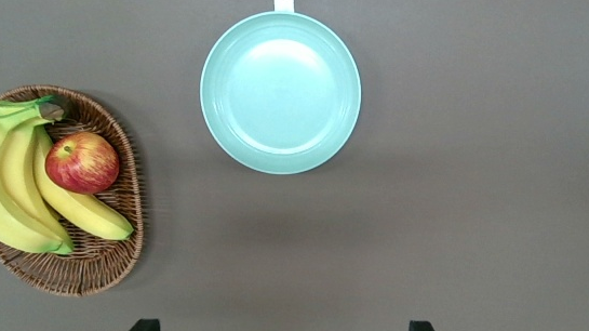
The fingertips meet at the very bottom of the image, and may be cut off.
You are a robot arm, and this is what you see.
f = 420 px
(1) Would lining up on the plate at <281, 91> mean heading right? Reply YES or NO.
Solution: NO
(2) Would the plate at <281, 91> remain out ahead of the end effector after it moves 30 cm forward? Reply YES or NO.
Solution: YES
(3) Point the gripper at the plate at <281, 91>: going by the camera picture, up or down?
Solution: up
